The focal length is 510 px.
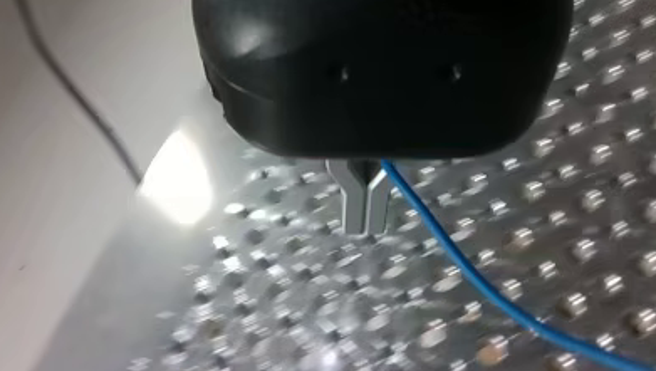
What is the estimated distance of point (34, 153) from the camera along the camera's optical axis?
11.37 inches

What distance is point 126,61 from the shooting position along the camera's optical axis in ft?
1.030

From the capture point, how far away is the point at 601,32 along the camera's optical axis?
22.3cm

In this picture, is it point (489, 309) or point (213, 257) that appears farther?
point (213, 257)

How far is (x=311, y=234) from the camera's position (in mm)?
209

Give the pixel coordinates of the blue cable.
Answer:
[468, 277]

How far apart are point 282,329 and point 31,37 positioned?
11.74 inches

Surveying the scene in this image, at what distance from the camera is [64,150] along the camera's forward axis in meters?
0.283

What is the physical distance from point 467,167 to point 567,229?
44 mm

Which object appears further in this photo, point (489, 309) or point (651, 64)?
point (651, 64)

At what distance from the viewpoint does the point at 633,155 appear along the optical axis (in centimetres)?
18.9

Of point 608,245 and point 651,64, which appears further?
point 651,64

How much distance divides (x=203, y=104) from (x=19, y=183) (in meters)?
0.111

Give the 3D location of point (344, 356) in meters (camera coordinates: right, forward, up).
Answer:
(0.006, 0.178, -0.060)

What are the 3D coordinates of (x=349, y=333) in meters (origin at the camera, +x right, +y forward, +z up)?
(0.008, 0.182, -0.053)

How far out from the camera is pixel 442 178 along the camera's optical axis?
206 millimetres

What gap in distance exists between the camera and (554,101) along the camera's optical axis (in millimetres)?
211

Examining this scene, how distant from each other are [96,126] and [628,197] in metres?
0.261
